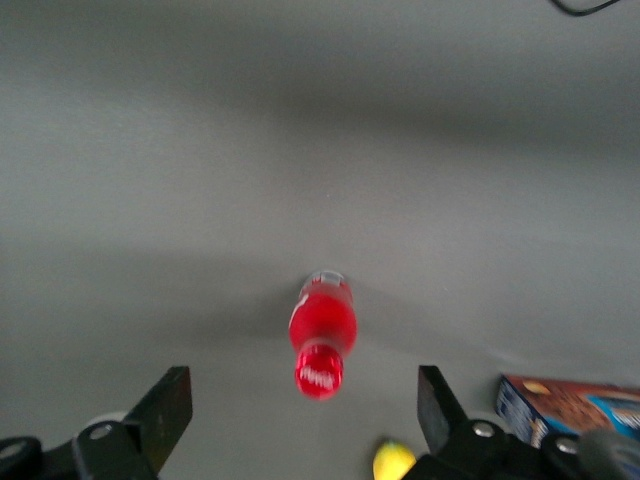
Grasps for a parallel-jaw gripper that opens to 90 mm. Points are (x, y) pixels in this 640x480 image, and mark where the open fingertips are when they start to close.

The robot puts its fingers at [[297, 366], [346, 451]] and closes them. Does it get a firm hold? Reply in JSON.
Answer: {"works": false, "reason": "finger_hits_object"}

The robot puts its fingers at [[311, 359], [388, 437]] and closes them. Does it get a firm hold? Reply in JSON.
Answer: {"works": false, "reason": "finger_hits_object"}

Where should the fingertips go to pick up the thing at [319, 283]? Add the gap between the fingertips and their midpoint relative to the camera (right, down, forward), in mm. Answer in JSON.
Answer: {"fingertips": [[281, 342], [359, 344]], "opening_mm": 51, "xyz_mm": [-2, 67, 252]}

